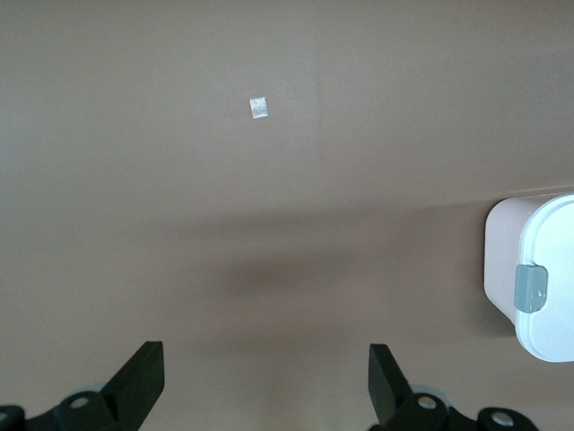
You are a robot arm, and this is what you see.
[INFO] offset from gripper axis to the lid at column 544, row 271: Right by 33.5 centimetres; down by 2.8 centimetres
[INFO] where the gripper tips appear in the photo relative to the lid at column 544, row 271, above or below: Below
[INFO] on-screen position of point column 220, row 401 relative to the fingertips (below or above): Below
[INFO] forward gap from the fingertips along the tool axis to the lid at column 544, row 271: 27.4 centimetres
